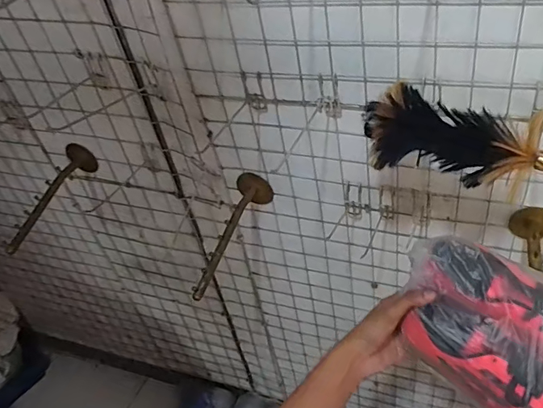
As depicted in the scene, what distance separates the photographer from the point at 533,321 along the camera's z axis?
434mm

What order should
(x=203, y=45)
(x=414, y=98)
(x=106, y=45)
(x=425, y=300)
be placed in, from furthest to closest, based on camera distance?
(x=106, y=45) → (x=203, y=45) → (x=414, y=98) → (x=425, y=300)

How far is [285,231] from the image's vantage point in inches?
38.50

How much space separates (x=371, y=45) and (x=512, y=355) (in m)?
0.428

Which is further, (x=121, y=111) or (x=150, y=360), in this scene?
(x=150, y=360)

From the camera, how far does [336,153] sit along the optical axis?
2.577 feet

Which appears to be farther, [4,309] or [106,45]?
[4,309]

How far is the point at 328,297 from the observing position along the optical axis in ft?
3.488

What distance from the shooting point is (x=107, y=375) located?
1845 mm

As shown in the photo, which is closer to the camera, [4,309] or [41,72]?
[41,72]

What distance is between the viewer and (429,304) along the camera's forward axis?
479 millimetres

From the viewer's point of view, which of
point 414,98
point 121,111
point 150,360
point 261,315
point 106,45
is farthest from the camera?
point 150,360

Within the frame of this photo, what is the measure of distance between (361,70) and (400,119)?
0.151 m

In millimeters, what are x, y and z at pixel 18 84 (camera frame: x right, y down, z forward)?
(-506, -241, 1012)

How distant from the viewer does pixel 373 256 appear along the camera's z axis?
0.914 metres

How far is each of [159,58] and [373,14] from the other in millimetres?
345

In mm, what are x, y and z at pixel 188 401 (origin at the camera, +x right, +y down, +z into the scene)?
(-274, 666, 1599)

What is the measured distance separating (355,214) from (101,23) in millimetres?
528

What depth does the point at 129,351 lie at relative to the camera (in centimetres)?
176.4

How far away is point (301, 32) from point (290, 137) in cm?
18.7

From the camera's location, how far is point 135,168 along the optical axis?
39.63 inches

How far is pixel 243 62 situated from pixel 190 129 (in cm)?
16.9

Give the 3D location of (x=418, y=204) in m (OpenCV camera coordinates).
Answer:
(0.252, 0.001, 0.774)
